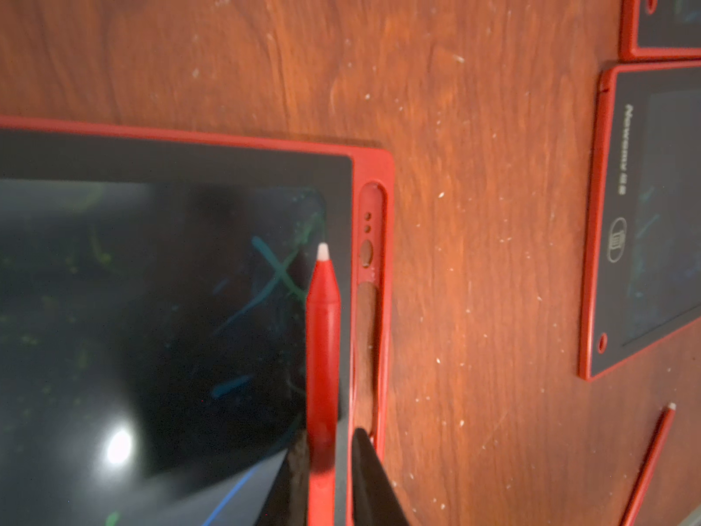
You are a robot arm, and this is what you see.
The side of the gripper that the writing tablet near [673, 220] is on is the right.
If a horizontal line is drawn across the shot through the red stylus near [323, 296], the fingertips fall below it.
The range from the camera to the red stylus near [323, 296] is 75 millimeters.
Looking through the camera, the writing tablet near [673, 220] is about 162 millimeters away.
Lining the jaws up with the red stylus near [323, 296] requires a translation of 3 millimeters left and 49 millimeters up.
